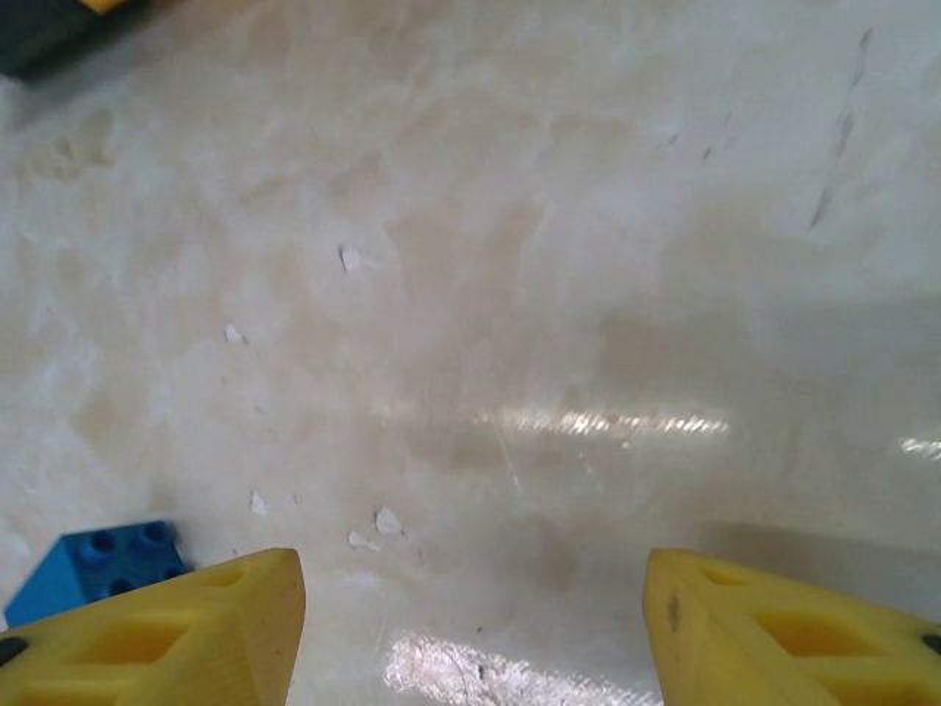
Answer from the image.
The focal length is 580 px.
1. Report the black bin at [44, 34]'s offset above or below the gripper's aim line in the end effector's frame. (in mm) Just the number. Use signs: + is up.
88
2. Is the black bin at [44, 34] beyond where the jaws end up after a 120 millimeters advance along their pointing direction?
Yep
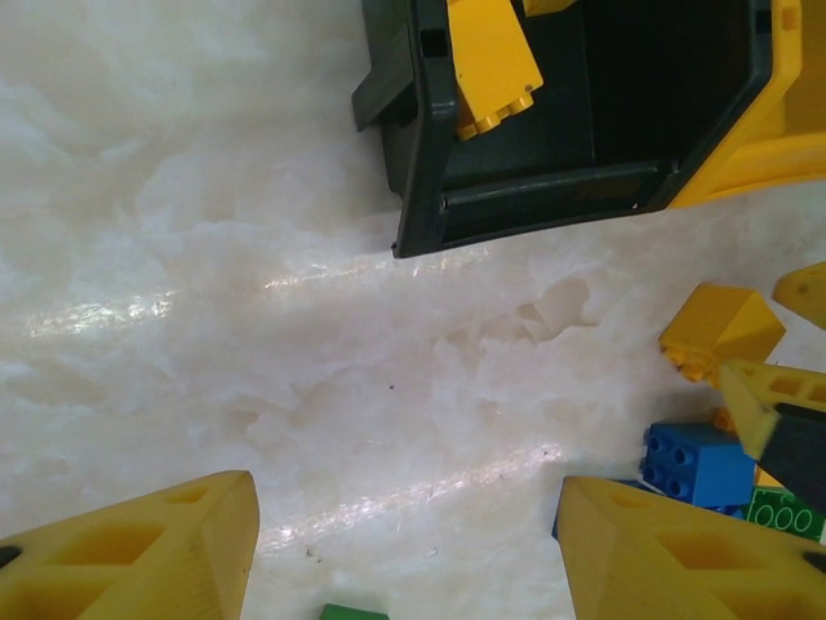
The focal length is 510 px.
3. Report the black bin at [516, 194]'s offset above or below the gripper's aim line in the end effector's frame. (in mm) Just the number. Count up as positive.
31
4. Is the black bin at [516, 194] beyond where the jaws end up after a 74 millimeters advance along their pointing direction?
Yep
